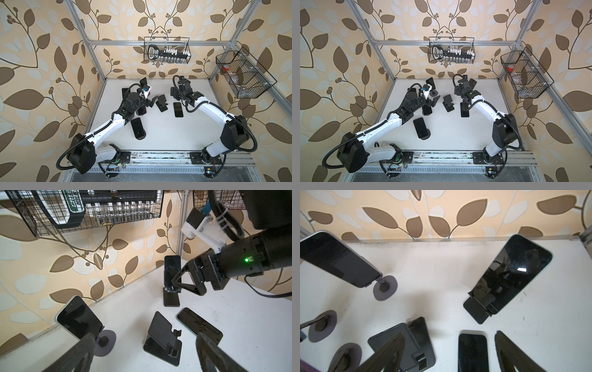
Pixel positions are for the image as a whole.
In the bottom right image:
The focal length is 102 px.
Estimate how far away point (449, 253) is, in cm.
39.0
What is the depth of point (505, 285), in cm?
20.2
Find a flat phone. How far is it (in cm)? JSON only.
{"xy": [472, 352], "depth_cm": 24.7}
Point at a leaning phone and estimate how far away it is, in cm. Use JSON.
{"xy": [513, 272], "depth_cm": 18.9}
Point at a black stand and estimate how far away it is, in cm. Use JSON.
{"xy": [475, 311], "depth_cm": 28.6}
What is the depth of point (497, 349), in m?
0.095
